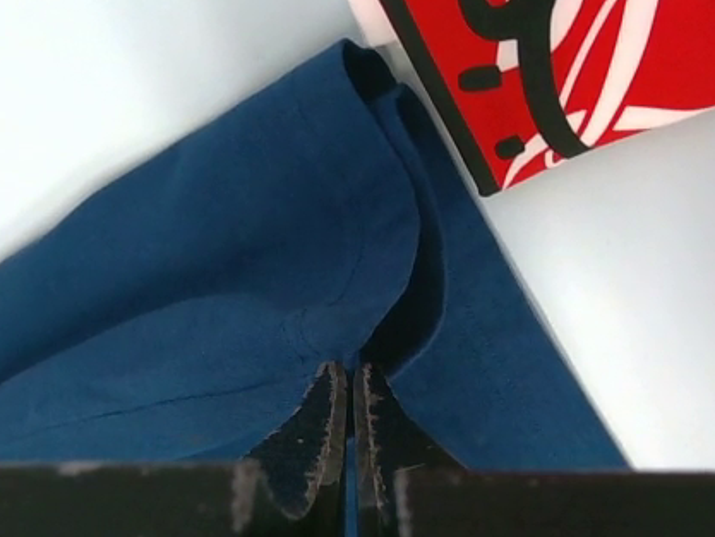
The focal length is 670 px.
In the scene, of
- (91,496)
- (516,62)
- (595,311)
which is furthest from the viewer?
(595,311)

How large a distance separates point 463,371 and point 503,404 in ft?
0.061

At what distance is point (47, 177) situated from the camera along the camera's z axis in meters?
0.288

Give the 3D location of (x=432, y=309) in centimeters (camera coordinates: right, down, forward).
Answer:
(2.5, 1.4, 22.3)

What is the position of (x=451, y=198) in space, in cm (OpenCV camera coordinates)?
(3.0, -2.3, 21.8)

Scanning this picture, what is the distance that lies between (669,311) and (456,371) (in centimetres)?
7.5

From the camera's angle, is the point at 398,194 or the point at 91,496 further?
the point at 398,194

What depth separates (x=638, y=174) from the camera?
0.695 feet

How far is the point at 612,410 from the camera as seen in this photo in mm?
241

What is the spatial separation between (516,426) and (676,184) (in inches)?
3.81

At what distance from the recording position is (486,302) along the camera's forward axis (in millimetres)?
225

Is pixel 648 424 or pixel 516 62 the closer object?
pixel 516 62

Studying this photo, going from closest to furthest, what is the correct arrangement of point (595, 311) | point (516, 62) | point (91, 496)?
point (91, 496) < point (516, 62) < point (595, 311)

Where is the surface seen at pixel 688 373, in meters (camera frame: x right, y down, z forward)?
(0.114, 0.036, 0.228)

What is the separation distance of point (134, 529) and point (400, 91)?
186 millimetres

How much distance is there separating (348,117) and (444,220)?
4.6 cm

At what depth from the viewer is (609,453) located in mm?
241

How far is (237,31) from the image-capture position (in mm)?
238

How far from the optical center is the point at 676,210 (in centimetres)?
21.2

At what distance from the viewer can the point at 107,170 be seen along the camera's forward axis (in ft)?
0.909

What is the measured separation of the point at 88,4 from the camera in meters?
0.253

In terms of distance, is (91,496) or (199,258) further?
(199,258)
